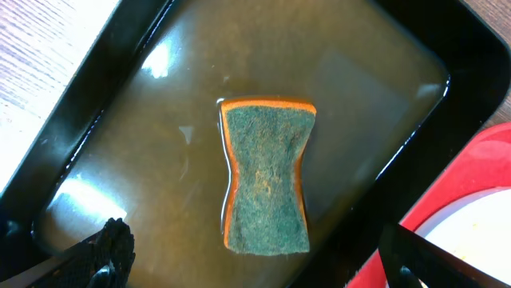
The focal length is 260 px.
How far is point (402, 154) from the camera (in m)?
0.176
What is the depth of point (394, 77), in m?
0.171
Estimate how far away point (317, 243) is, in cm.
19.0
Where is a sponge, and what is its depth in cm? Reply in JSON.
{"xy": [267, 124], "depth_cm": 14.1}
